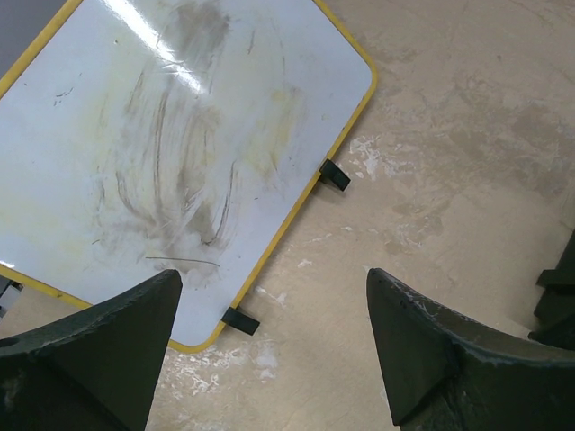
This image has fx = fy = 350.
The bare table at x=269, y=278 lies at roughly 32.0 cm from the camera.
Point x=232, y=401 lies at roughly 30.3 cm from the camera.
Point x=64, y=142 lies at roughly 22.4 cm from the camera.
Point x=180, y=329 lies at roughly 27.2 cm from the camera.
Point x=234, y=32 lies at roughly 26.3 cm from the camera.
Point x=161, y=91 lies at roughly 24.6 cm from the camera.
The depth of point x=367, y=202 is 32.7 cm.
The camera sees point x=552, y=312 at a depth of 27.4 cm.
